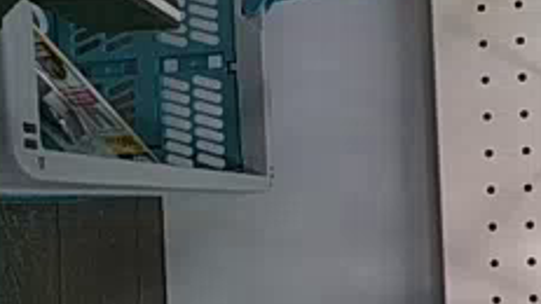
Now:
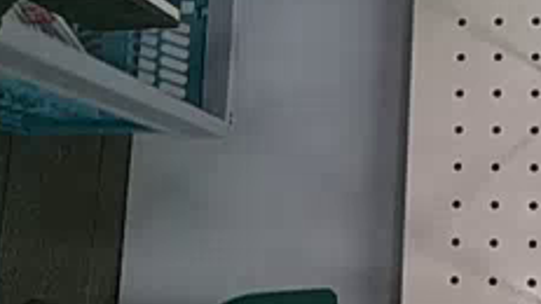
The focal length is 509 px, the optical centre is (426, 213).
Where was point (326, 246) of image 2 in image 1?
[366, 272]
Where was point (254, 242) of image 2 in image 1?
[294, 273]
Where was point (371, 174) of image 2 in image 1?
[403, 199]
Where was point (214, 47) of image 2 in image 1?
[247, 103]
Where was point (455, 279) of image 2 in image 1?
[497, 299]
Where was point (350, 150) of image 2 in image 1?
[380, 177]
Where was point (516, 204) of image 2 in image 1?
out of view
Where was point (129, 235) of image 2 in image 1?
[171, 274]
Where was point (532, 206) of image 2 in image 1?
out of view
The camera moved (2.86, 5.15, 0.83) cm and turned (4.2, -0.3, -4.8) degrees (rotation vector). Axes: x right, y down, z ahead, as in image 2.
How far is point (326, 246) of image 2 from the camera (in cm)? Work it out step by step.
In image 1: (366, 272)
Lens distortion: small
Corrected for the turn = (366, 272) rotated by (-4.2, 0.3, 4.8) degrees = (362, 305)
Parallax in y = 305 - 246 = 59 px
Pixels from centre = 305 - 213 = 92 px
Depth = (focal length * move down - pixels from centre * move ahead) / parallax = (509 * 5.15 - 92 * 0.83) / 59 = (2621.35 - 76.36) / 59 = 2544.99 / 59 = 43.1 cm
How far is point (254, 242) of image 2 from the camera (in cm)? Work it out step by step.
In image 1: (294, 273)
Lens distortion: small
Corrected for the turn = (294, 273) rotated by (-4.2, 0.3, 4.8) degrees = (289, 300)
Parallax in y = 300 - 242 = 58 px
Pixels from centre = 300 - 213 = 87 px
Depth = (focal length * move down - pixels from centre * move ahead) / parallax = (509 * 5.15 - 87 * 0.83) / 58 = (2621.35 - 72.21) / 58 = 2549.14 / 58 = 44.0 cm
